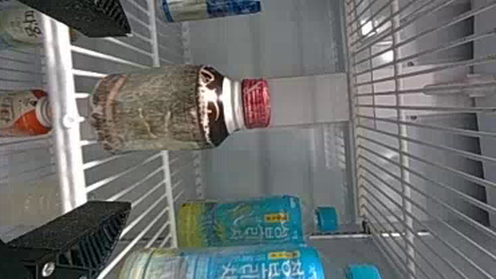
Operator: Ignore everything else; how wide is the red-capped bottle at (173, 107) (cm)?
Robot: 6.1 cm
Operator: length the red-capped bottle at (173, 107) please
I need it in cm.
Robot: 12.9 cm
